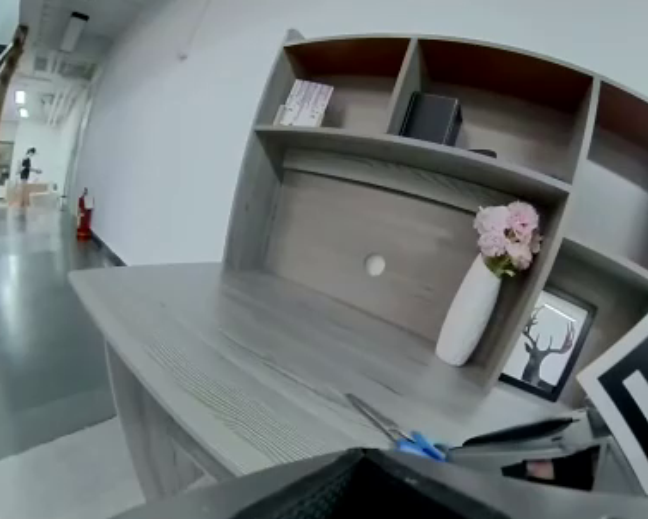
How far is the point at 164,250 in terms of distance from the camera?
1.172 metres

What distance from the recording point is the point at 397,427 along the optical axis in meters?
0.214

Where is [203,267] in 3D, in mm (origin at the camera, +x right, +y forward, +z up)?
(-279, 593, -10)

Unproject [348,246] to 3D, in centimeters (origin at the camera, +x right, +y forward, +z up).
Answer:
(5.4, 60.0, 3.0)

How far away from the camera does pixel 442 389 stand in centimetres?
30.7

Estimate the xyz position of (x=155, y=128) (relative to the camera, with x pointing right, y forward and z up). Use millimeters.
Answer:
(-898, 1288, 737)

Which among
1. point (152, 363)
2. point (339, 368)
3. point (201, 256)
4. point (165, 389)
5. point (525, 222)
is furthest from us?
point (201, 256)

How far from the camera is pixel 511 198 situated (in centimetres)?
40.8

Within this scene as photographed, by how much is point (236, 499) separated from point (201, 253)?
1.044 metres

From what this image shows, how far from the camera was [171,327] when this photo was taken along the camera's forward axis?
30.3 cm

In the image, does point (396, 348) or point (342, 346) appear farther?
point (396, 348)

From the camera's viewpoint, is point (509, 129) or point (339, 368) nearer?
point (339, 368)

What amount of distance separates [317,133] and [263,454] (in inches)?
20.09

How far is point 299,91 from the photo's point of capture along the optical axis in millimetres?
580

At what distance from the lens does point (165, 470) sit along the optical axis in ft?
1.697

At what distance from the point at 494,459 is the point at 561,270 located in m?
0.436

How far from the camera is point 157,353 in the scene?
0.803 feet

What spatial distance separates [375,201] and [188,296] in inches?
16.21

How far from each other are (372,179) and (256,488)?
56.5cm

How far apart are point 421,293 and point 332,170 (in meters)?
0.339

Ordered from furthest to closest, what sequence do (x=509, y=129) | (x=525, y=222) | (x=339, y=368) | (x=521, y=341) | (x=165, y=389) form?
(x=509, y=129) → (x=521, y=341) → (x=525, y=222) → (x=339, y=368) → (x=165, y=389)

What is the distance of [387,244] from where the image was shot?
0.554m

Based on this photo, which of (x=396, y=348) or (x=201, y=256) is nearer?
(x=396, y=348)
